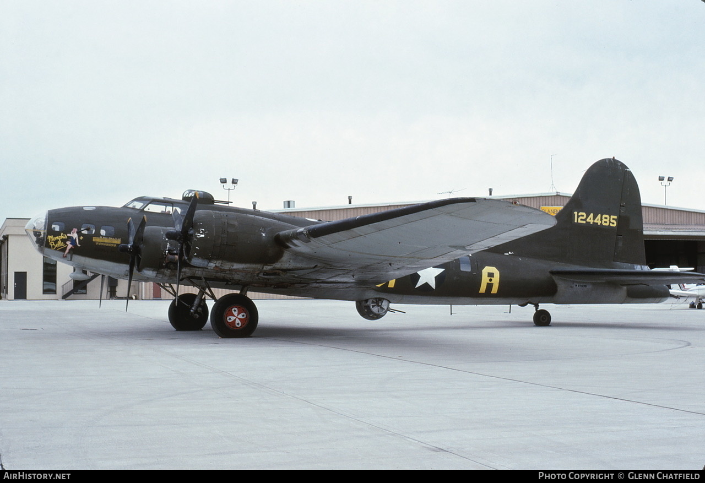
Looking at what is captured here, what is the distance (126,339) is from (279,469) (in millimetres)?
9084

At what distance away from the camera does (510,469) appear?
3.40 m

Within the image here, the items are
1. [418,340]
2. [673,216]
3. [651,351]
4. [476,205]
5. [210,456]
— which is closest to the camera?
[210,456]

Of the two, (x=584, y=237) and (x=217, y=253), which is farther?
(x=584, y=237)

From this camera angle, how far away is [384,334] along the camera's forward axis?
13.7m

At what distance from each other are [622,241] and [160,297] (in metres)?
37.8

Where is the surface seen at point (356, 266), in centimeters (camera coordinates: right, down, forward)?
(7, 51, 1233)

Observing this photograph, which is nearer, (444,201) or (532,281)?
(444,201)

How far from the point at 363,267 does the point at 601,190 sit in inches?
350

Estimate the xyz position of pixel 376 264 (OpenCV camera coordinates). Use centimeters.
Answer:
(49, 47, 1223)

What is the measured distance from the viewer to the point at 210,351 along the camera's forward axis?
973 centimetres

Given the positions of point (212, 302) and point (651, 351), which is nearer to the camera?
point (651, 351)

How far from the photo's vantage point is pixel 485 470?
3.37m

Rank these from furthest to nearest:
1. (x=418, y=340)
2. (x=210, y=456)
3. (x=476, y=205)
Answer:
(x=418, y=340), (x=476, y=205), (x=210, y=456)

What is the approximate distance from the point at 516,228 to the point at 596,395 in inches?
170

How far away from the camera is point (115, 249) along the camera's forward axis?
1244 centimetres

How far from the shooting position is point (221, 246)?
36.6 ft

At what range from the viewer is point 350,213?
4541cm

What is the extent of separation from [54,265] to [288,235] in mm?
42938

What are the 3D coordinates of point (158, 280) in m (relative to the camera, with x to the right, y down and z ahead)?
(-4.00, 0.81, 12.40)

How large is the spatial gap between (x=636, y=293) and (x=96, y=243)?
45.6ft

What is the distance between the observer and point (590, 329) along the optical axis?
1600 centimetres

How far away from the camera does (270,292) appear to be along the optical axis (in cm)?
1391
